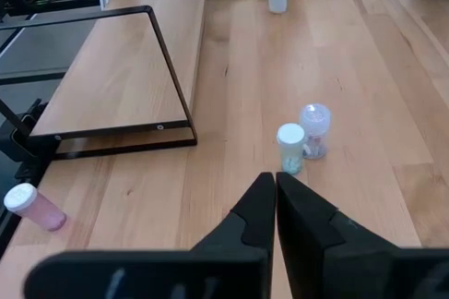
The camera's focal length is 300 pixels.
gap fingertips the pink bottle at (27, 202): 29.1 cm
